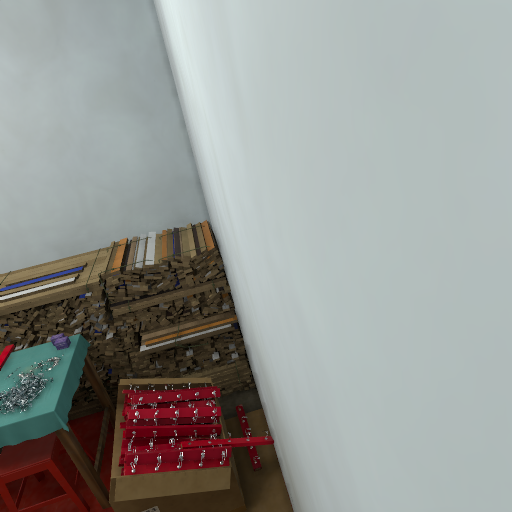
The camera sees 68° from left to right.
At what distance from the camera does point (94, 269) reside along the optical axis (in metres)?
2.302

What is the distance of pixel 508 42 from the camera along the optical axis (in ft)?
0.207

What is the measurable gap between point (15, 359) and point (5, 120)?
4.699 ft

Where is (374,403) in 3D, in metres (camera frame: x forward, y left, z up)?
(0.182, -0.057, -0.070)

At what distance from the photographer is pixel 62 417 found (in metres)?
1.686

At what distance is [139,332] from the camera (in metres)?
2.395

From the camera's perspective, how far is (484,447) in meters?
0.101

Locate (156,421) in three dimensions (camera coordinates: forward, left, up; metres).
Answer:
(1.810, 0.472, -0.785)

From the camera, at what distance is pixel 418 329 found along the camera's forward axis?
120mm

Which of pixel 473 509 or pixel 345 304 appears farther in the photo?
pixel 345 304

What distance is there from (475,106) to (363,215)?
6.6 cm

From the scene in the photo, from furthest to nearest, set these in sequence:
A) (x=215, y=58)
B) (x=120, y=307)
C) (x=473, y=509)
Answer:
(x=120, y=307) → (x=215, y=58) → (x=473, y=509)

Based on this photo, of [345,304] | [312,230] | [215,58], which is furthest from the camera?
[215,58]

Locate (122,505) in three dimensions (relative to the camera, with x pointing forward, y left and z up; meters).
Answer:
(1.587, 0.555, -1.037)

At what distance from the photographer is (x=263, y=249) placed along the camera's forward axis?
0.422 meters

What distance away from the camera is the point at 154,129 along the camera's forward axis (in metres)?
2.529

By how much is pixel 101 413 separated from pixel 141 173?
5.390 ft

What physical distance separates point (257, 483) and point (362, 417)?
201.9 centimetres

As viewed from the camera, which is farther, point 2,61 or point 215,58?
point 2,61

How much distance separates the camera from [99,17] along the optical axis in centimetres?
222.1

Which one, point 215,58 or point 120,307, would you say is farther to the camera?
point 120,307

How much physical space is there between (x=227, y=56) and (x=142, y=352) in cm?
212.4

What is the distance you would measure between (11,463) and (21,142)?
1.822 metres
